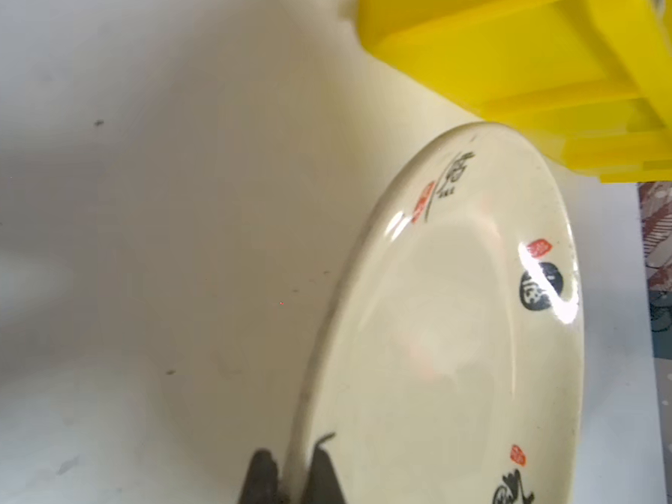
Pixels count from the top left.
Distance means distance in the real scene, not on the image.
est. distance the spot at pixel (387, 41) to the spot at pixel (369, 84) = 20 mm
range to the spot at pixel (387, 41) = 192 mm
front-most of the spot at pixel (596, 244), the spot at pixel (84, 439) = The spot at pixel (84, 439)
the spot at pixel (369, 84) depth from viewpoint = 207 mm
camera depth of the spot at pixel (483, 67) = 209 mm
